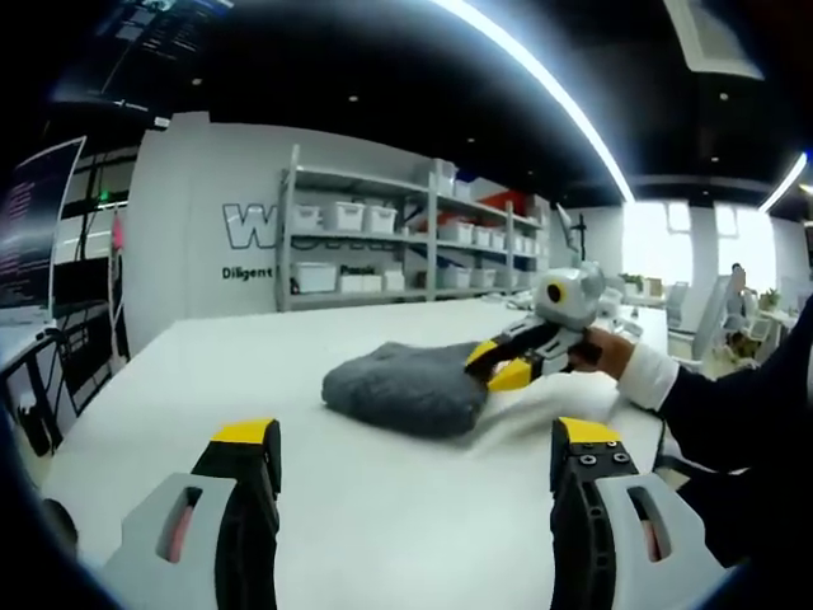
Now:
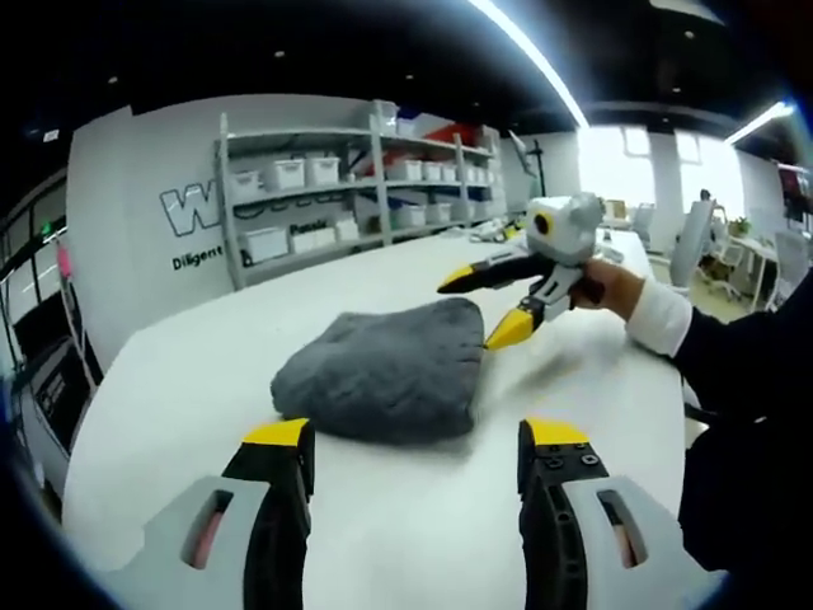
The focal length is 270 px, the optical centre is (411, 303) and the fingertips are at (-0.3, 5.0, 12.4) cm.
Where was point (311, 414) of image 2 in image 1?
[355, 404]
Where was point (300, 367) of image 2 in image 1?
[350, 370]
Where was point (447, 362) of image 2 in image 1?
[464, 381]
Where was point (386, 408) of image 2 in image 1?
[415, 401]
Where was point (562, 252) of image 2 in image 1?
[569, 318]
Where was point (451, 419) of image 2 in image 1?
[460, 417]
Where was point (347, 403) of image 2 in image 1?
[386, 396]
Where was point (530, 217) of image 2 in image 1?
[543, 286]
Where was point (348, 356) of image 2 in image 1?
[390, 368]
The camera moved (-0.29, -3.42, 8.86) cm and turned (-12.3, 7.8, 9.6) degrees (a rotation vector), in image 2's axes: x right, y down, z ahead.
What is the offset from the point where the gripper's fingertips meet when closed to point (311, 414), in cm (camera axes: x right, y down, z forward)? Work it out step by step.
In image 1: (355, 404)
Lens distortion: too large to triangulate
Depth by eye: about 21.3 cm
Right of the camera: about -8.8 cm
Down from the camera: about 9.9 cm
From the fingertips = (right, down, depth) - fingertips = (-8.8, 9.9, 21.3) - (-0.3, 5.0, 12.4) = (-8.5, 4.9, 8.9) cm
Is that point where the fingertips would close? no
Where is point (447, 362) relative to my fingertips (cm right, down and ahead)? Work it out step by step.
In image 1: (464, 381)
Lens distortion: small
With the camera's turn undone = (464, 381) rotated by (12.3, -7.8, -9.6) degrees = (432, 314)
Parallax in y = 314 - 362 = -48 px
Pixels from centre = 314 - 303 = 11 px
Depth = (focal length * move down - pixels from centre * move ahead) / parallax = (270 * (-3.42) - 11 * 8.86) / (-48) = (-923.4 - 97.46) / (-48) = -1020.86 / (-48) = 21.3 cm
Right of the camera: about 2.9 cm
Down from the camera: about 4.8 cm
From the fingertips = (right, down, depth) - fingertips = (2.9, 4.8, 21.3) - (-0.3, 5.0, 12.4) = (3.2, -0.2, 8.9) cm
Is that point where the fingertips would close? no
